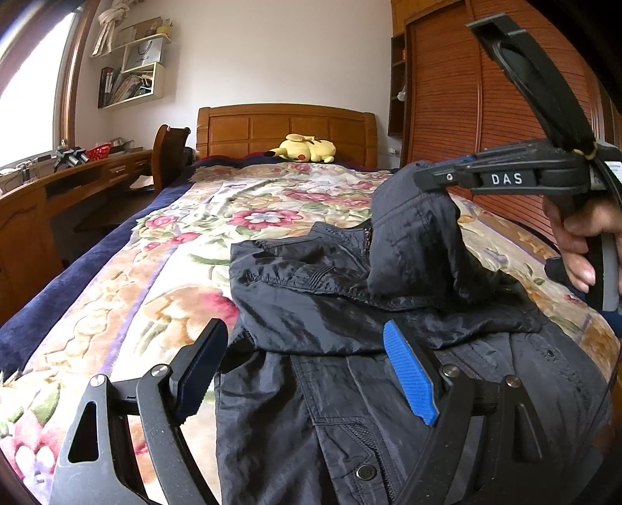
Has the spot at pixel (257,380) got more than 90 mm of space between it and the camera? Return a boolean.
True
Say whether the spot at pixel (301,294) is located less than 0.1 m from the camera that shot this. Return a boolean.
False
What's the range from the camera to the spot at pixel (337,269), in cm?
Roughly 37 cm from the viewpoint.
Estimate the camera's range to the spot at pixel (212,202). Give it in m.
Estimated at 0.78 m.
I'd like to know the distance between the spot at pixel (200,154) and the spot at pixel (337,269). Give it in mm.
Close to 1620 mm.
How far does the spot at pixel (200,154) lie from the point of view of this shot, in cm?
I'd estimate 152 cm.
